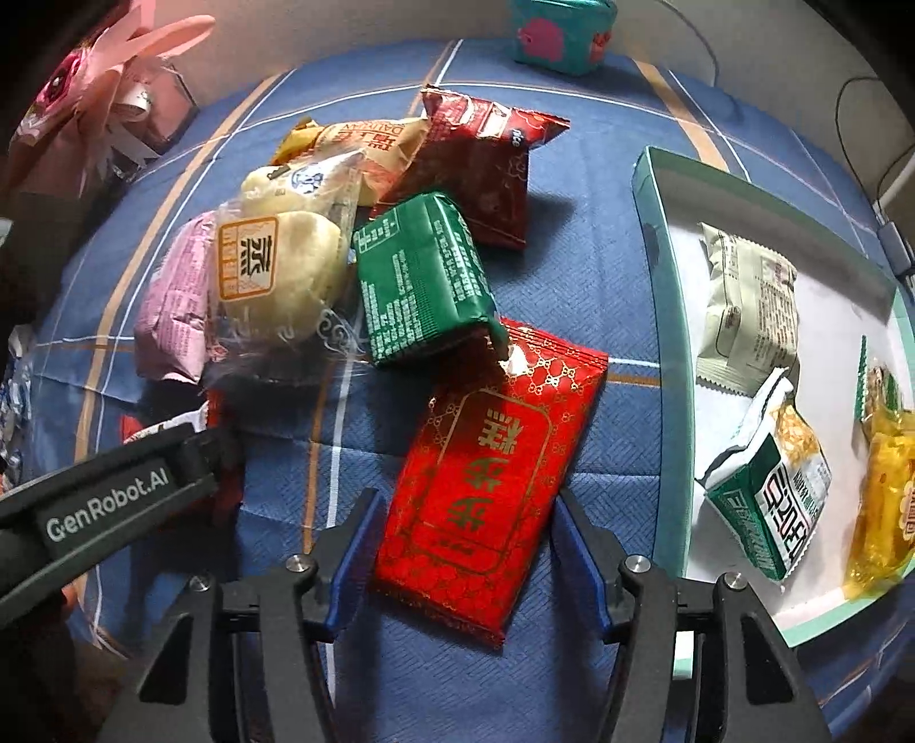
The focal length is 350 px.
The red-and-gold packet at (490,452) or the teal-rimmed box at (707,182), farther from camera? The teal-rimmed box
How wide is the red-and-gold packet at (490,452), so I know how far to open the claw? Roughly 1.9in
